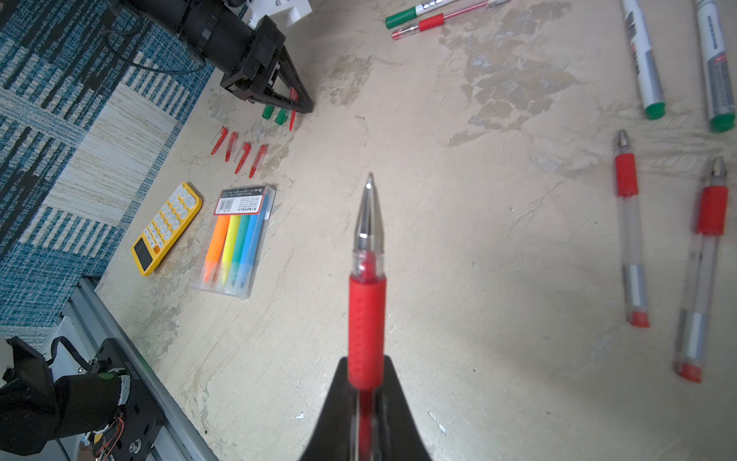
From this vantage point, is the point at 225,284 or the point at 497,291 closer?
the point at 497,291

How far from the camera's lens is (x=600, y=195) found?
19.6 cm

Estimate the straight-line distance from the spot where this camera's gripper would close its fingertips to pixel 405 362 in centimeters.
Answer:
14.1

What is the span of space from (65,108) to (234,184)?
36.0 cm

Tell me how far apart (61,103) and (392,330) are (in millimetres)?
665

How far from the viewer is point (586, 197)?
0.199 meters

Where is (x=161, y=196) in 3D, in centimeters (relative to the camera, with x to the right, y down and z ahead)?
(-38.3, -5.4, 49.2)

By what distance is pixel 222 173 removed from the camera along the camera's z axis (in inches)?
16.78

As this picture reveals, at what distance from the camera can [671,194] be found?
0.179 metres

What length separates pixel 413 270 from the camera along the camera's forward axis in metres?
0.240

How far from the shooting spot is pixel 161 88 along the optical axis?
559 millimetres

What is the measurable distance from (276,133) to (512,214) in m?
0.339

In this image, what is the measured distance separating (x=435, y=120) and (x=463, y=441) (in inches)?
10.55

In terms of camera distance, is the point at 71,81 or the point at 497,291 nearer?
the point at 497,291

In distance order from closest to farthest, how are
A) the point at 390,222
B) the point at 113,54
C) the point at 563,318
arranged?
the point at 563,318, the point at 390,222, the point at 113,54

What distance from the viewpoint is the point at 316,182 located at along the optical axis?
0.328 metres

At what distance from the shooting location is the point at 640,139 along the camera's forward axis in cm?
19.6

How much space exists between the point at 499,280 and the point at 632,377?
0.088 metres

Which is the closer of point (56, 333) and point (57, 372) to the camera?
point (57, 372)

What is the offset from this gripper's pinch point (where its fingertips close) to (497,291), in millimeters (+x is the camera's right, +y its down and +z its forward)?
(106, -3, 111)

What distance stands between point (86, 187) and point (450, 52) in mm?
683

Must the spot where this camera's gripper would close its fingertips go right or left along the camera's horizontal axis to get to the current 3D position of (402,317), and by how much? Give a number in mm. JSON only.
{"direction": "right", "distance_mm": 35}

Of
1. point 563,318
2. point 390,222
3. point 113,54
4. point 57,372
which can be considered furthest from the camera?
point 113,54

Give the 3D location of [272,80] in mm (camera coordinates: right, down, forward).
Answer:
(-113, -169, 320)

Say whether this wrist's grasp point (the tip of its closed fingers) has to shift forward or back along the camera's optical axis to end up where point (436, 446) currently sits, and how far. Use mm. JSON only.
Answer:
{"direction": "forward", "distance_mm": 97}

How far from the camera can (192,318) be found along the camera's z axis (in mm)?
348

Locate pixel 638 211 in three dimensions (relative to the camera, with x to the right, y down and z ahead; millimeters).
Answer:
(194, -10, 183)
